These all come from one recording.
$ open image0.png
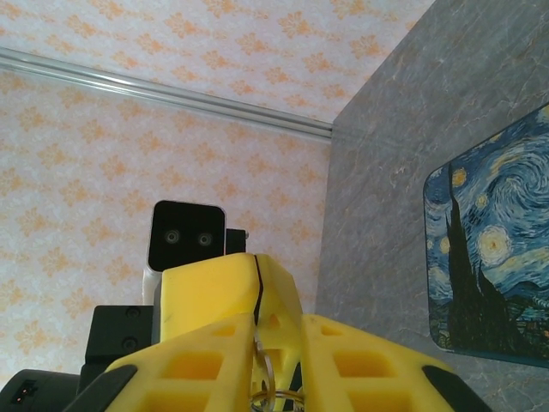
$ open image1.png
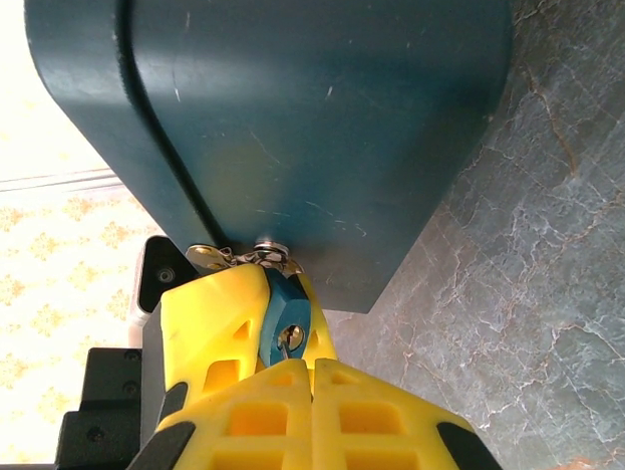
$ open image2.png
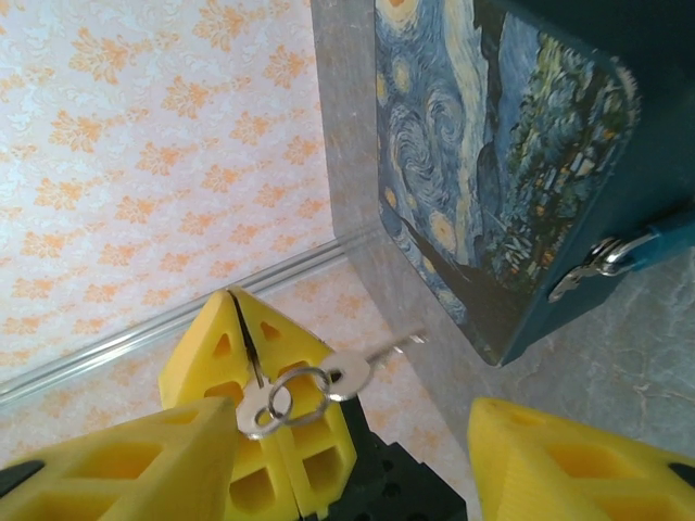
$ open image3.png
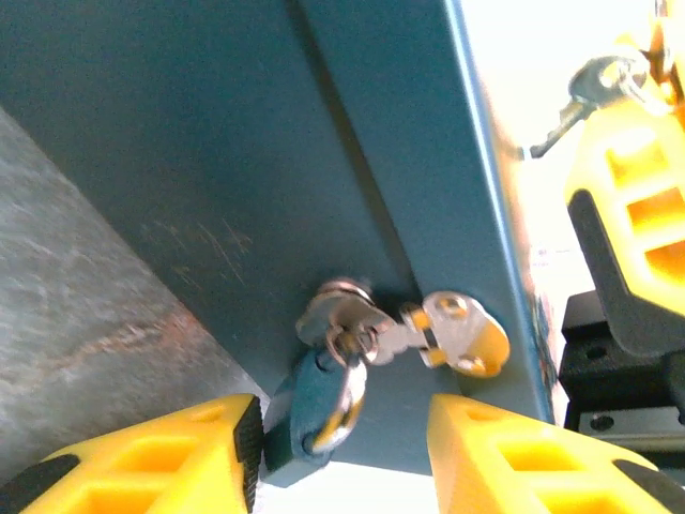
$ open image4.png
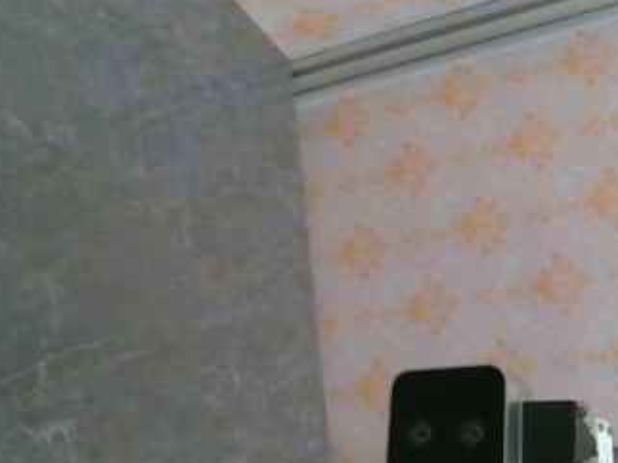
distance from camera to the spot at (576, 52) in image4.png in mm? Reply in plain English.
Somewhere near 726 millimeters.
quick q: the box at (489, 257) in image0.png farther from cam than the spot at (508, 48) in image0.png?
nope
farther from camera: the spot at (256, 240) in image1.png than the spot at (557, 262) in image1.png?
nope
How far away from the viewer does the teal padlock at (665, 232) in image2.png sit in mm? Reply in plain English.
It's roughly 161 millimeters from the lens.
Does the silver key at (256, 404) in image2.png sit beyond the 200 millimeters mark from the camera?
nope
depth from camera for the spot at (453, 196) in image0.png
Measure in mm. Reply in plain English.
Somewhere near 230 millimeters.
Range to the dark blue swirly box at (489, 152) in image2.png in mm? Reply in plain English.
About 153 millimeters from the camera.
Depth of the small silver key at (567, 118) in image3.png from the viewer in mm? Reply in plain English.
Roughly 96 millimeters.
